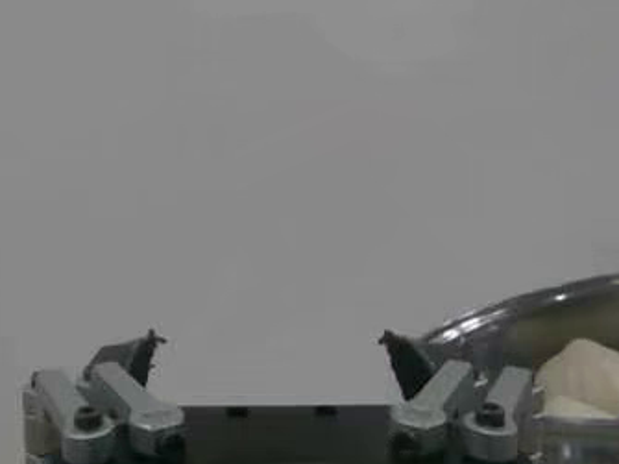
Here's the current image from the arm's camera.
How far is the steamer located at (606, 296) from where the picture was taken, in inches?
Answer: 18.2 inches.
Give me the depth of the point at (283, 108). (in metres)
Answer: 0.674 metres.
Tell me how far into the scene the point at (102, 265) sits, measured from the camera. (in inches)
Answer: 25.6 inches.
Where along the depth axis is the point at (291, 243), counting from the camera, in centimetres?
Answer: 68.3 centimetres.
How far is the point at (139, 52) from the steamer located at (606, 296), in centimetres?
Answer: 50.0 centimetres.
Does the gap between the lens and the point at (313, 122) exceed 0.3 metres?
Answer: Yes.
